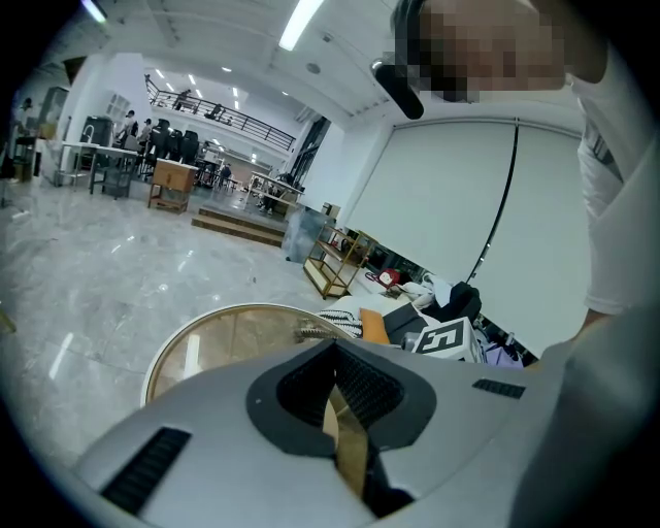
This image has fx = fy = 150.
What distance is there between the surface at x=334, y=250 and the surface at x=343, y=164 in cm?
167 cm
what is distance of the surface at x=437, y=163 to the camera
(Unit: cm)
134 cm
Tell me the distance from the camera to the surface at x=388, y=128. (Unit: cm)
187 cm
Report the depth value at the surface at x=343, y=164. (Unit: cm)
243 cm
